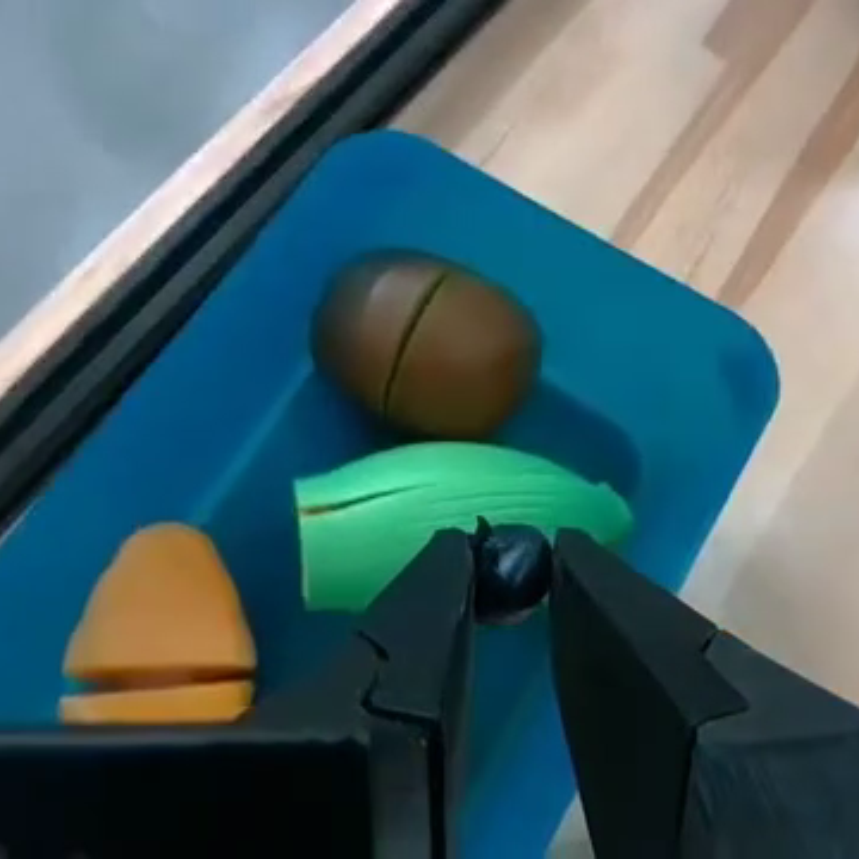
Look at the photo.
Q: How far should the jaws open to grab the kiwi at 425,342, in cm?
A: For the kiwi at 425,342, the width is 6.1cm.
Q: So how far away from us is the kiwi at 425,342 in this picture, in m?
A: Relative to the camera, the kiwi at 425,342 sits at a depth of 0.206m.
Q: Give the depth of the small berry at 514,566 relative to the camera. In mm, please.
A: The small berry at 514,566 has a depth from the camera of 100mm.
